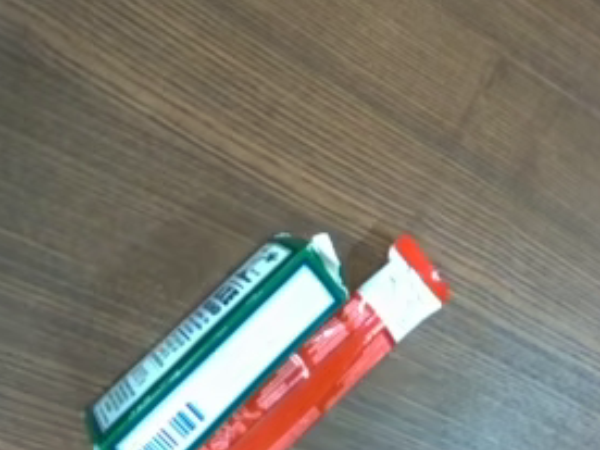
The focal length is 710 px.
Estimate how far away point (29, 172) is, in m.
0.24
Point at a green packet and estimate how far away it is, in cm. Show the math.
Position in the image: (159, 411)
Edges: (183, 323), (253, 392)
Apparent size = sqrt((253 - 183)^2 + (392 - 323)^2) = 98 px
Actual size: about 3.3 cm
Depth = focal length * actual size / apparent size = 710 * 3.3 / 98 = 23.9 cm
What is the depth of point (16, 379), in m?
0.24
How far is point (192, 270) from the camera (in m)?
0.26
